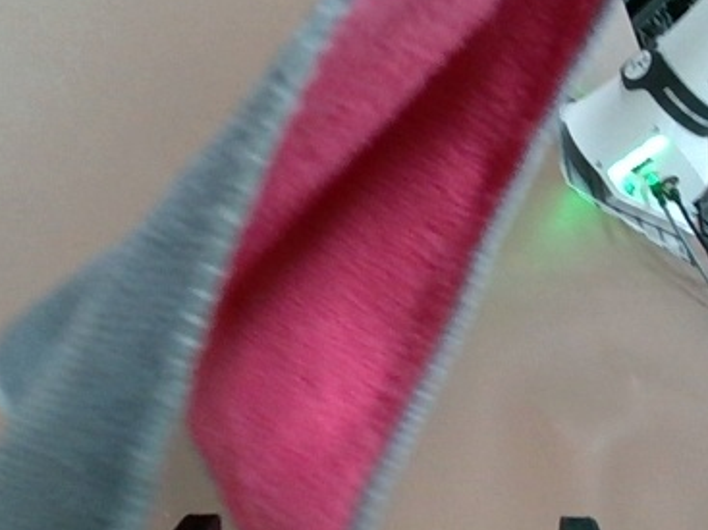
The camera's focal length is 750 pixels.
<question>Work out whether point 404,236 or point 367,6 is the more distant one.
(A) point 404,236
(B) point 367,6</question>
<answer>(A) point 404,236</answer>
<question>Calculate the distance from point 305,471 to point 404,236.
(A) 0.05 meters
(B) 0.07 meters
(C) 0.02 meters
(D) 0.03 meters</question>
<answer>(A) 0.05 meters</answer>
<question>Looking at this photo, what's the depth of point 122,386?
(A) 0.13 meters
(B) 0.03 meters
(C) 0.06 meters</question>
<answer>(A) 0.13 meters</answer>
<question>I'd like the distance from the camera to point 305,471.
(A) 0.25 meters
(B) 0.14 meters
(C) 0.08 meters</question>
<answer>(B) 0.14 meters</answer>
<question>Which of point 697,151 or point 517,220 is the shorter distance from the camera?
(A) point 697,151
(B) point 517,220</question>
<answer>(B) point 517,220</answer>
